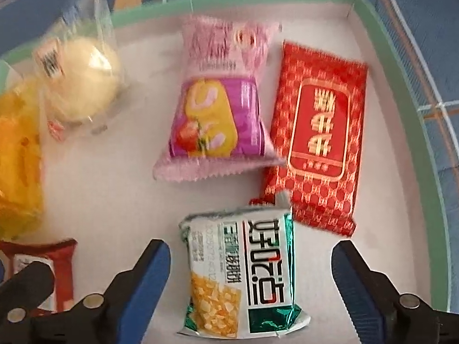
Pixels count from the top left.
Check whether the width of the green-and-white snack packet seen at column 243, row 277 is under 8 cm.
Yes
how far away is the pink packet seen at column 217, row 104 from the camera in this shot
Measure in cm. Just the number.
13.5
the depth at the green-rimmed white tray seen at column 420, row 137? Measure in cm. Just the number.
14.7
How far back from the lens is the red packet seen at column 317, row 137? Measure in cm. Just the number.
15.9
